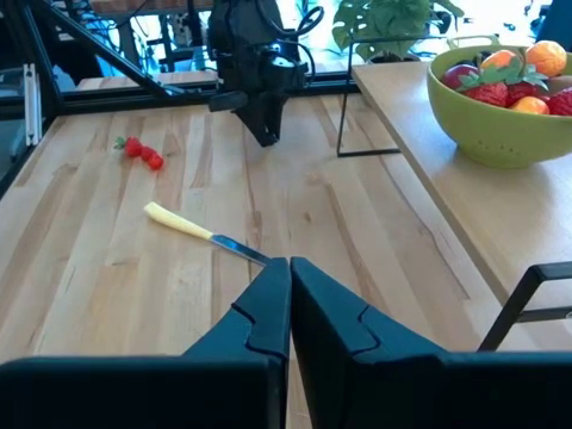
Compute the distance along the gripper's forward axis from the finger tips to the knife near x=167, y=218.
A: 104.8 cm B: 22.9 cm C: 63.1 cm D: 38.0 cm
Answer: D: 38.0 cm
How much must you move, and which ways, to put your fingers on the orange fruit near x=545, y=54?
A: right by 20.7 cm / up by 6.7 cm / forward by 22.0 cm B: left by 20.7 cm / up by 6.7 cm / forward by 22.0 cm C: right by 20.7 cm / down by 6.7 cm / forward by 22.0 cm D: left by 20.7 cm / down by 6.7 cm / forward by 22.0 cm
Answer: A: right by 20.7 cm / up by 6.7 cm / forward by 22.0 cm
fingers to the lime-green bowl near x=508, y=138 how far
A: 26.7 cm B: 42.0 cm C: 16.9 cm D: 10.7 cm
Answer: A: 26.7 cm
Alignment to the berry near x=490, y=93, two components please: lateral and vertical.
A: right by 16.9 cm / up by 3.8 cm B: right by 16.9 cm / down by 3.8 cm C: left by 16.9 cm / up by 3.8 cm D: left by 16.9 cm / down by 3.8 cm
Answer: A: right by 16.9 cm / up by 3.8 cm
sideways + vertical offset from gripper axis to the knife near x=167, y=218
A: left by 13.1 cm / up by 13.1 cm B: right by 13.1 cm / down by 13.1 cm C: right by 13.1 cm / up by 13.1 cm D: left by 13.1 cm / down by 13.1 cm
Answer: D: left by 13.1 cm / down by 13.1 cm
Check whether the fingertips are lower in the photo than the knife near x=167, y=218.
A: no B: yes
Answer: B: yes
